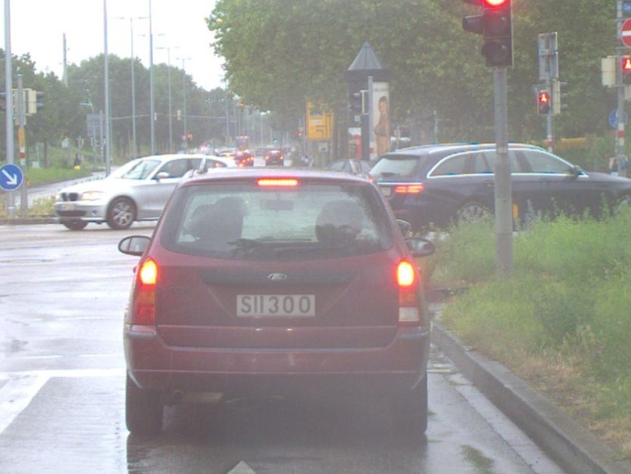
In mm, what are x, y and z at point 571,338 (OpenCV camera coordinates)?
(1707, 666, 17475)

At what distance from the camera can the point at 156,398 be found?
14.0 m

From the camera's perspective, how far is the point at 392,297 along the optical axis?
13783 millimetres

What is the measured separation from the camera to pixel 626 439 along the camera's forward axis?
13126mm

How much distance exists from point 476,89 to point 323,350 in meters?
1.84

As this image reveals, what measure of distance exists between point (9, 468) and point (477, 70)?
11.5 ft

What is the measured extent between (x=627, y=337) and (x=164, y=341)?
3936 mm

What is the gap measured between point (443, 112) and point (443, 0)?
0.63m

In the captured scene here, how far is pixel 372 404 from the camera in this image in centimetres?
1445

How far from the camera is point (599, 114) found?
48.0ft

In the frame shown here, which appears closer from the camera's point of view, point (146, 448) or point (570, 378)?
point (146, 448)

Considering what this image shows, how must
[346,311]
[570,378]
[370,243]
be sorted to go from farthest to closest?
[570,378] → [370,243] → [346,311]

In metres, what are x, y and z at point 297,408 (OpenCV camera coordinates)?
(-0.10, 0.94, 14.50)

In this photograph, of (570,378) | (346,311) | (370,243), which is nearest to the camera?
(346,311)

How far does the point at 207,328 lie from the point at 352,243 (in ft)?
3.94

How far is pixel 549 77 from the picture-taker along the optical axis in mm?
14701

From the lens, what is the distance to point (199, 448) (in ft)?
45.6

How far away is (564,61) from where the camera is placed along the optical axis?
14.6 metres

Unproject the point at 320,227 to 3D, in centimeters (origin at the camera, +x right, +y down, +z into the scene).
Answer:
(3, -5, 1421)

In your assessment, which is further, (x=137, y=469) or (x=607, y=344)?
(x=607, y=344)

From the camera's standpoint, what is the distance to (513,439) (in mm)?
14507

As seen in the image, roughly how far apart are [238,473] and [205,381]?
1.09 metres
